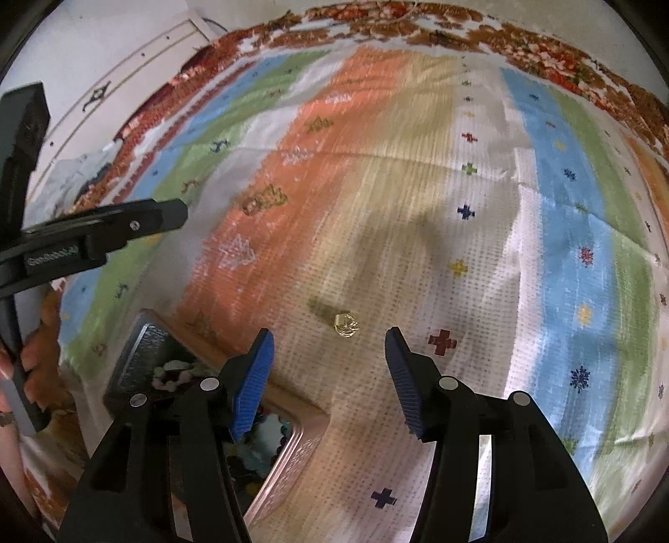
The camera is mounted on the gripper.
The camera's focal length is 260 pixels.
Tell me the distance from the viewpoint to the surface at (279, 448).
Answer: ~14.3 cm
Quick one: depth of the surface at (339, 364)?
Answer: ~17.1 cm
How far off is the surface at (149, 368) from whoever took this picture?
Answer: ~15.8 cm
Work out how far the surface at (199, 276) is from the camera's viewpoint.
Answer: ~22.4 cm
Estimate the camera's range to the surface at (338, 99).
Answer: ~31.3 cm
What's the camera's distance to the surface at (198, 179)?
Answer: ~29.2 cm
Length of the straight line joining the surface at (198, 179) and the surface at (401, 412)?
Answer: ~34.2 cm
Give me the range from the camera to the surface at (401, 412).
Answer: ~14.6 cm
